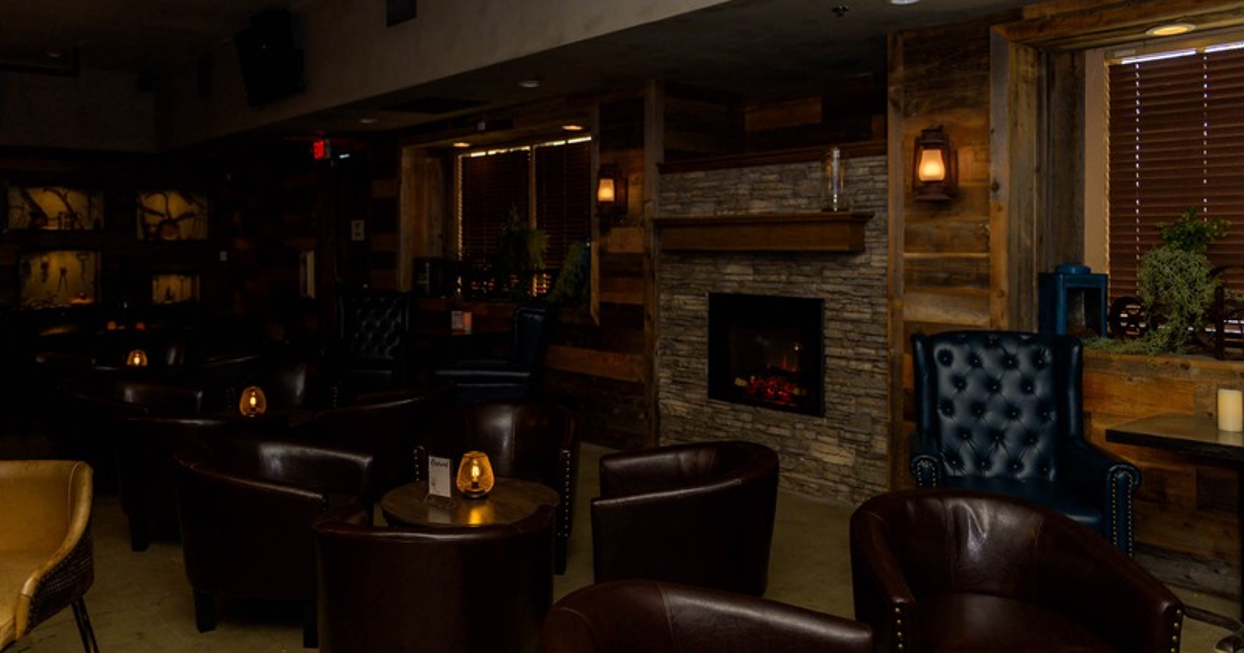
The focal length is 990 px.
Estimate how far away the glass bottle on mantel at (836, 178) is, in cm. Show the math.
Opposite edges: (835, 146), (835, 211)
True span: about 35.1 cm
Apparent span = 211 - 146 = 65 px
Distance from the camera = focal length * true span / apparent span = 990 * 35.1 / 65 = 534.6 cm
